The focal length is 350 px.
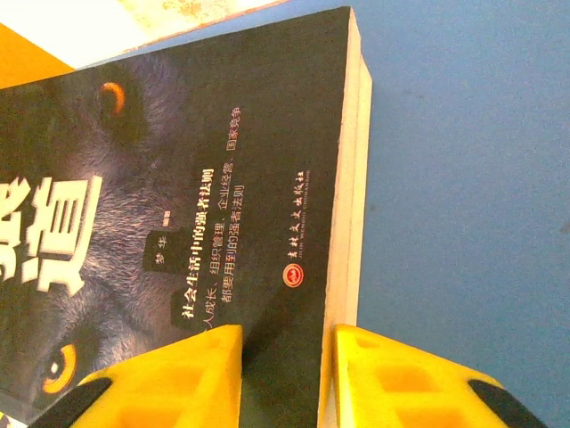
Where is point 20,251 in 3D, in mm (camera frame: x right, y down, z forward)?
(-115, 17, 147)

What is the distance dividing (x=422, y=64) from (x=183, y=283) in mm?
109

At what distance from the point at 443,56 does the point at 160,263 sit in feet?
0.39

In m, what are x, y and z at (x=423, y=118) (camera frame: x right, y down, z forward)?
(0.046, -0.031, 0.117)

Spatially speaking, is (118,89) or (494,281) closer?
(494,281)

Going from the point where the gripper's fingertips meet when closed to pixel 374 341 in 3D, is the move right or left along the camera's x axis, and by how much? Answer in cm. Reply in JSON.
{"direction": "right", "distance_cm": 1.9}

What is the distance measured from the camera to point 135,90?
129mm

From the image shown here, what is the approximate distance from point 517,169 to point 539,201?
1.1 cm

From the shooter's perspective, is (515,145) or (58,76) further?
(58,76)

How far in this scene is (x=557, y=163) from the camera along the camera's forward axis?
96 millimetres

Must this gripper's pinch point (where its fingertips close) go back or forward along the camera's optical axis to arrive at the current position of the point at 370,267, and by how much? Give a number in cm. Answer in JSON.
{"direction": "forward", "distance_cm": 1.9}

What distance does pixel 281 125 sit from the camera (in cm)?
9.9

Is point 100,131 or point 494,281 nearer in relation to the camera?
point 494,281

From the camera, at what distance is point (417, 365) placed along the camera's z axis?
0.230ft

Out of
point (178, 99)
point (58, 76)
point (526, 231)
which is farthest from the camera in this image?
point (58, 76)

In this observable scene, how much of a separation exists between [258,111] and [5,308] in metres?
0.14

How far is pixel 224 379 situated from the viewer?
2.72 inches

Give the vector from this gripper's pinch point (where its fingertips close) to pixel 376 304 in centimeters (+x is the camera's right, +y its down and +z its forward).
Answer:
(2.7, -0.6, 1.5)

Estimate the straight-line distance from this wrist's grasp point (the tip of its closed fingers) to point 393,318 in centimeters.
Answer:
3.4

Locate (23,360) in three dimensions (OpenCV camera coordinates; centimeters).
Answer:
(-10.2, 5.7, 13.2)

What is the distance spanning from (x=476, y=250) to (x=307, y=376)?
6.0cm

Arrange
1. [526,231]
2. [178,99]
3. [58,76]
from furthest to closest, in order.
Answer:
[58,76]
[178,99]
[526,231]

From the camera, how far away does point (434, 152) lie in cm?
11.3

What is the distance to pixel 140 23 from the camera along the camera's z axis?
44.1 cm

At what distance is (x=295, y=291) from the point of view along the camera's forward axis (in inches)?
3.45

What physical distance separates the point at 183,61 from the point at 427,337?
119mm

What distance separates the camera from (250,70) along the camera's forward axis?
0.352ft
